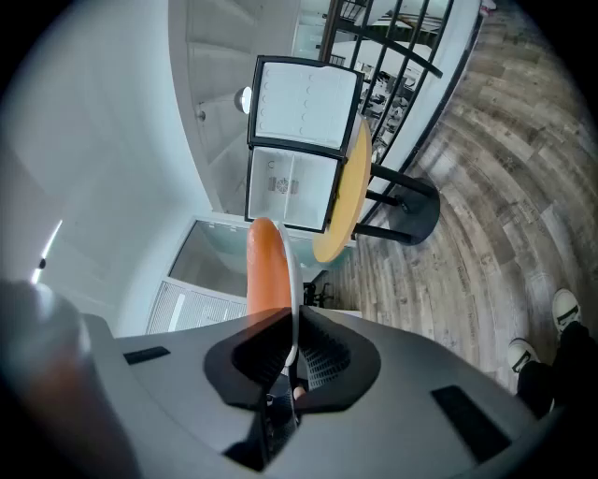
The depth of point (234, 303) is 130 centimeters.
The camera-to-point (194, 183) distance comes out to 149 centimeters.
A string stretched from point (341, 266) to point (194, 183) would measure 244 centimeters.
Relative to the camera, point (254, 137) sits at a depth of 54 centimeters.
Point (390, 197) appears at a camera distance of 116 centimeters.
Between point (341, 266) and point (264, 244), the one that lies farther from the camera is point (341, 266).
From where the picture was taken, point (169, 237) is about 160 centimeters away.
